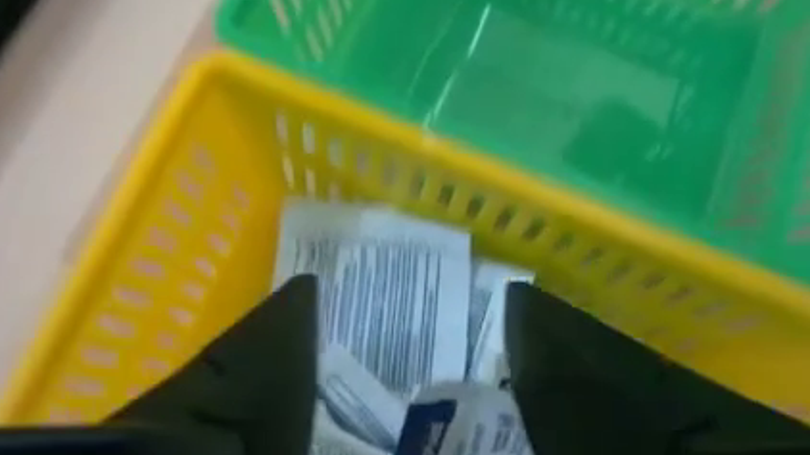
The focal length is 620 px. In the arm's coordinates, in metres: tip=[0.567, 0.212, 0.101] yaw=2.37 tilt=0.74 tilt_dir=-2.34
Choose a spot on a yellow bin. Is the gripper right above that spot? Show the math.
Yellow bin: pixel (386, 298)
Where the gripper would land: (407, 343)
Offset right in the image: about -0.005 m
Offset up in the image: about 0.011 m
Image right, in the arm's axes = (cos(yaw), sin(yaw)) = (cos(2.37), sin(2.37)) = (-0.717, 0.697)
Image up, in the arm's axes = (-sin(yaw), cos(yaw)) = (-0.697, -0.717)
Move = offset right * image right + offset up * image up = -0.005 * (-0.717, 0.697) + 0.011 * (-0.697, -0.717) = (-0.004, -0.011) m
New position = tip + move = (0.567, 0.212) + (-0.004, -0.011) = (0.563, 0.201) m
Distance to move = sqrt((-0.004)^2 + (-0.011)^2) = 0.012 m
Lined up (within 0.02 m)? 0.012 < 0.02, so yes
